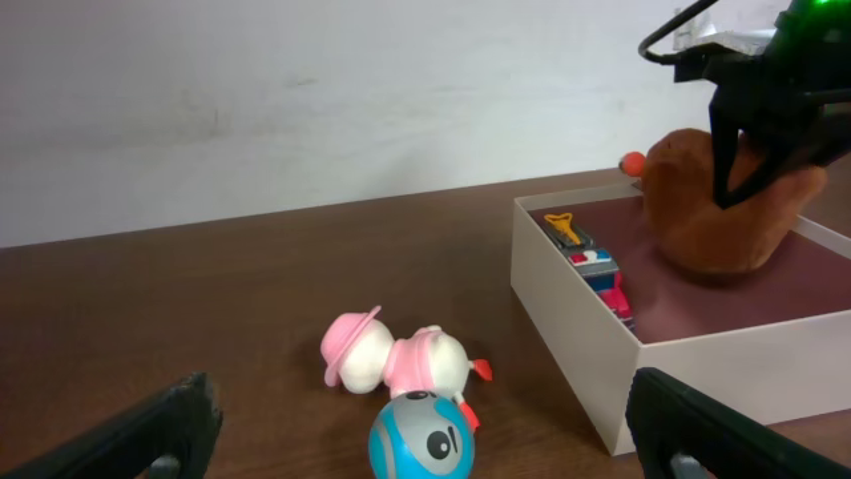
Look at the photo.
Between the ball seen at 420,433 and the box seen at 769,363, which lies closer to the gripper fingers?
ball
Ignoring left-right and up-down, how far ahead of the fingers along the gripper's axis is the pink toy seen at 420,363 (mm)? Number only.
149
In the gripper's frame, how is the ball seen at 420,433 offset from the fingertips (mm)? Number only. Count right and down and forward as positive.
(-3, 113, 84)
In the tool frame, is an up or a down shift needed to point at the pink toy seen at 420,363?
down
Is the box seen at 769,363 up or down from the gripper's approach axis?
down
